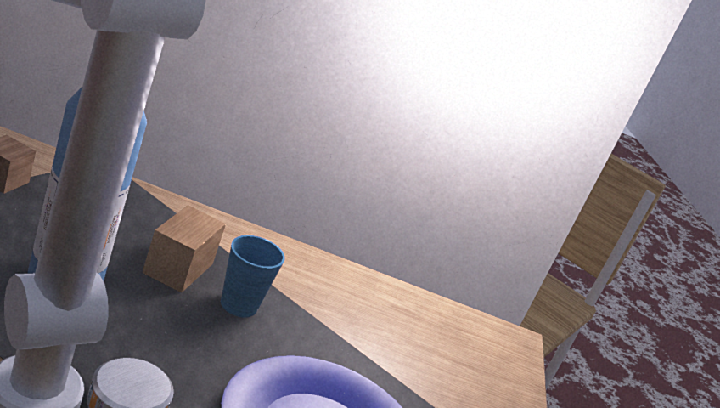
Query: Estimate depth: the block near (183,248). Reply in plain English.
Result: Roughly 120.2 cm.
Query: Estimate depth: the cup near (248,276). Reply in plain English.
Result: Roughly 118.9 cm.
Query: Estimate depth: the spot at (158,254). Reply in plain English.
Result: Roughly 121.7 cm.
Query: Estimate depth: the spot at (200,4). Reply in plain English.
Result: Roughly 75.9 cm.
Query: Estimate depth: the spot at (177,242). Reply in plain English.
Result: Roughly 120.1 cm.
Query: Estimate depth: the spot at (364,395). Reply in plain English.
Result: Roughly 115.7 cm.
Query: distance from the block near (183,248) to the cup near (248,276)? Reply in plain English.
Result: They're about 9.0 cm apart.
